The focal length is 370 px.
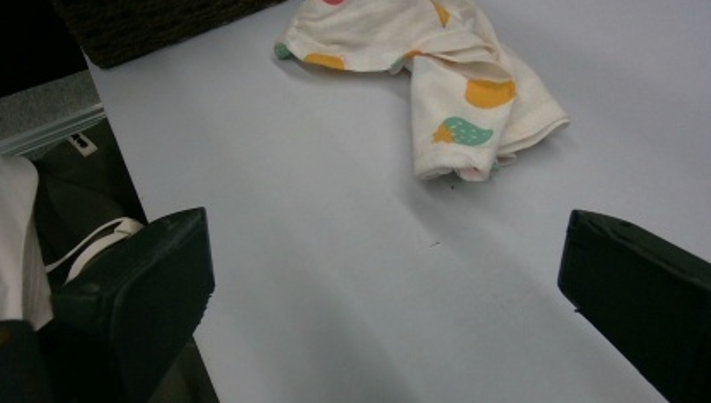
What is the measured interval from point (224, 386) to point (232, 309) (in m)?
0.03

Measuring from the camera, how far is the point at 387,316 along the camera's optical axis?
165 mm

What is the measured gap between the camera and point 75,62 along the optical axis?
4.322ft

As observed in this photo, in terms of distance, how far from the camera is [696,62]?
25.6 cm

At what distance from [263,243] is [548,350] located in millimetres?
138

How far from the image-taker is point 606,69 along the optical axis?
0.26 metres

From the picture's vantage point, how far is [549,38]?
0.28 metres

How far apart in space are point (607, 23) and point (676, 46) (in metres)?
0.05

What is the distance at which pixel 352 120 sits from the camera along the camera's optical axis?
9.42 inches

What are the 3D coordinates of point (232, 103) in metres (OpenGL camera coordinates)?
(-0.085, 0.068, -0.256)

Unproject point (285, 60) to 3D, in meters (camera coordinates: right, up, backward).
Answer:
(-0.053, 0.108, -0.282)

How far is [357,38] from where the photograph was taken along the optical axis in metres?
0.26

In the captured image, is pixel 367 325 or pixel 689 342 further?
pixel 367 325

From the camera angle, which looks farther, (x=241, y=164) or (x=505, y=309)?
(x=241, y=164)

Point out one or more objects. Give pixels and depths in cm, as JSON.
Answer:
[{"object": "cloth", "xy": [437, 64], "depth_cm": 22.8}]

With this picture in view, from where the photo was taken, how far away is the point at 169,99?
261 mm

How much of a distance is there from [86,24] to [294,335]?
26.2 cm
